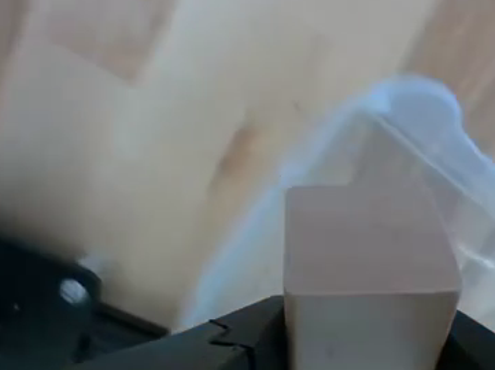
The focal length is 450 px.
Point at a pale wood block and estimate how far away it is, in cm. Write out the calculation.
Location: (372, 266)
Edges: (289, 323), (453, 313)
Size in the image = √((453 − 289)² + (323 − 313)²) = 164 px
Physical size ≈ 2.8 cm
Depth = focal length × physical size ÷ size in the image = 450 × 2.8 ÷ 164 = 7.7 cm
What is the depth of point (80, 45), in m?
0.171
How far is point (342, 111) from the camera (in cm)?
19.5
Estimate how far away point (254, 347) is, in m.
0.070
